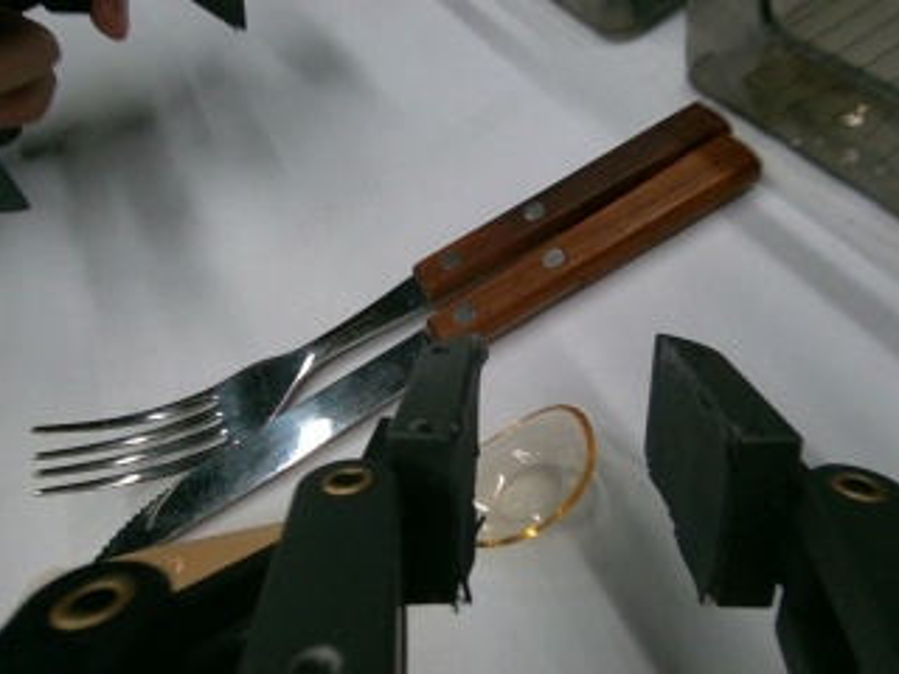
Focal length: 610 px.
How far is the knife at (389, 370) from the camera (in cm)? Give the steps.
Real size ≈ 19.3 cm
Opposite edges: (107, 543), (747, 152)
Size in pixels = √((747 - 107)² + (543 - 152)²) = 750 px
Depth = focal length · real size / size in pixels = 610 · 19.3 / 750 = 15.7 cm
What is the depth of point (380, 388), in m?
0.155
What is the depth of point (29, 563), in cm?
15.8
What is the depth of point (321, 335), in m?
0.170
